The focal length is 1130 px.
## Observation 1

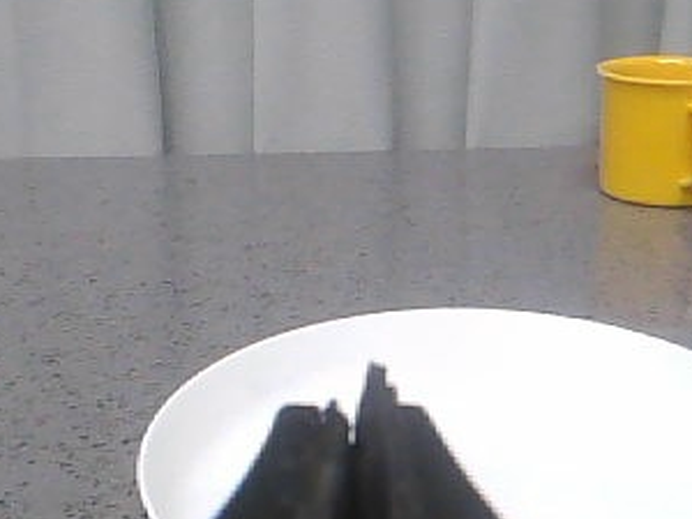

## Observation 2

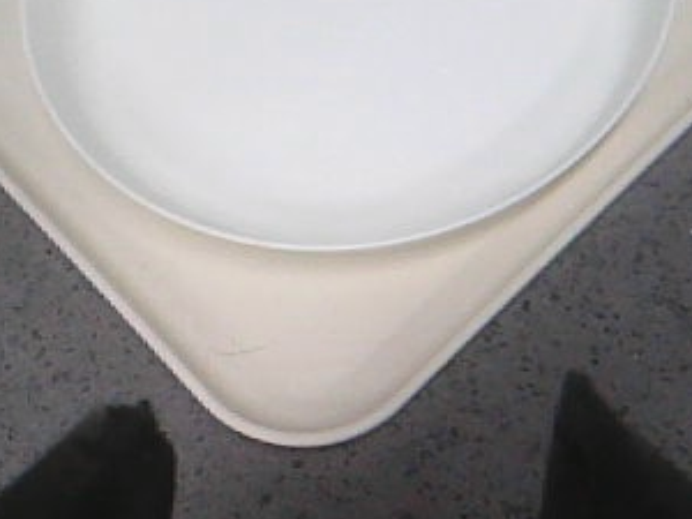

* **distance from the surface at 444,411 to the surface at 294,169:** 8 cm
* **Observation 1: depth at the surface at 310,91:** 70 cm
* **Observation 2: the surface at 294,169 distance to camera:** 31 cm
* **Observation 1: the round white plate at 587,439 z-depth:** 35 cm
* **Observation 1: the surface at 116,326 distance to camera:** 45 cm
